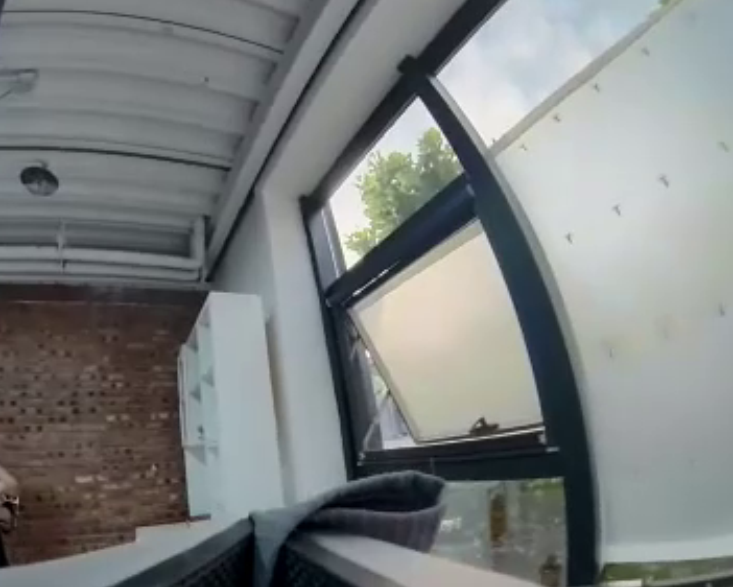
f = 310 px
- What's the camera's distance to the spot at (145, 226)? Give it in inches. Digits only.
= 78.4
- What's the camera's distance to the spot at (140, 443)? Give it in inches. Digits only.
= 61.0
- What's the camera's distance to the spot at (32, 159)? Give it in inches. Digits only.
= 44.7
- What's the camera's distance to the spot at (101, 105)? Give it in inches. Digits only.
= 45.9
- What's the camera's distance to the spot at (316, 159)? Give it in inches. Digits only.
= 66.2
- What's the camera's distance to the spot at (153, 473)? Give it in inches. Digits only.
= 59.6
